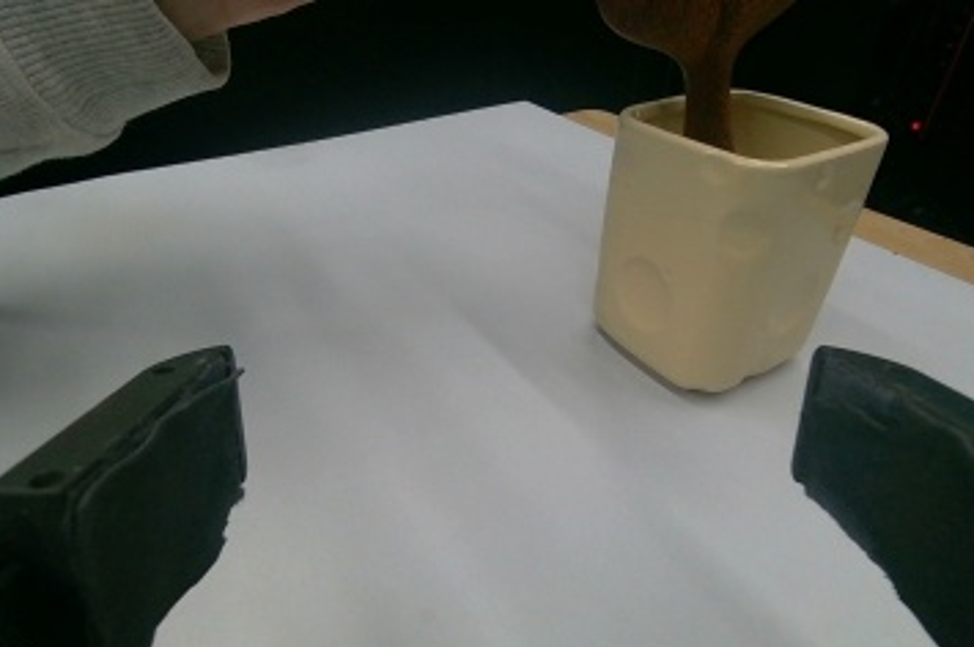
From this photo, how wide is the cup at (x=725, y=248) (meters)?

0.097 m wide.

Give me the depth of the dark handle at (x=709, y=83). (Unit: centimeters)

Somewhere near 23.3 cm.

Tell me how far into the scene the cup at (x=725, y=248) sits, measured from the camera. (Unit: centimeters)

It's roughly 21.8 cm from the lens.

